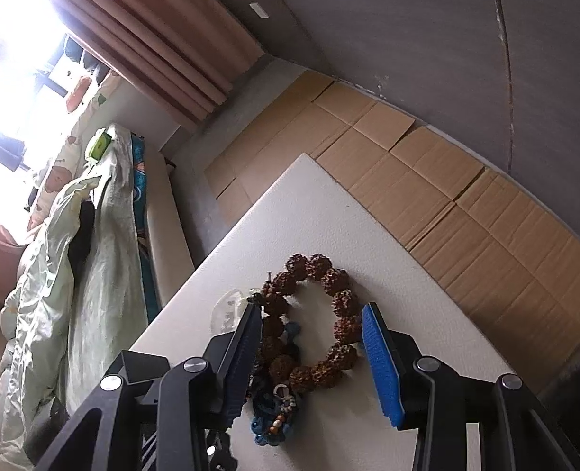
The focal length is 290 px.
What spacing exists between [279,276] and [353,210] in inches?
3.05

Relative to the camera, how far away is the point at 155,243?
0.830m

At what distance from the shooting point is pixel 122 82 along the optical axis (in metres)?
1.220

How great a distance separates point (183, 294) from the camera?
1.052ft

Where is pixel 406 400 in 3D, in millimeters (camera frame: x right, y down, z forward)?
(31, 45, 65)

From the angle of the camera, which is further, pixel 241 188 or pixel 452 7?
pixel 241 188

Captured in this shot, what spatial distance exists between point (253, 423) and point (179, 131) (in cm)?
169.5

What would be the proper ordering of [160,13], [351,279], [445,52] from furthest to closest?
[160,13]
[445,52]
[351,279]

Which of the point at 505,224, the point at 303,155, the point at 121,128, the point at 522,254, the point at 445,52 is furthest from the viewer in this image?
the point at 121,128

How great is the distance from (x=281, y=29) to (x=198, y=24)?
1.611 ft

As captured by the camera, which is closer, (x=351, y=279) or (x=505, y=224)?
(x=351, y=279)

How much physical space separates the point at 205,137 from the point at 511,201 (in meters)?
1.447

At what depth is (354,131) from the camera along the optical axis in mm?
883

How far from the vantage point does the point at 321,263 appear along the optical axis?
20.5 cm

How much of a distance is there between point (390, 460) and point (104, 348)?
515 mm

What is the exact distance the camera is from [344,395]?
174 millimetres

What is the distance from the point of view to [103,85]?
1.182 metres

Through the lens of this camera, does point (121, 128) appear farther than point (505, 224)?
Yes

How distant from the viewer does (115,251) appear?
647mm

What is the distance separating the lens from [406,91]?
2.247 feet

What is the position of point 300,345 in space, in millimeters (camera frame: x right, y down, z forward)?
(7, 83, 210)

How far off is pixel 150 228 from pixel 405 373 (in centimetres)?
92.9

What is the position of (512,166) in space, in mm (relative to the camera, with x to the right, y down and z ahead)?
(495, -159, 500)
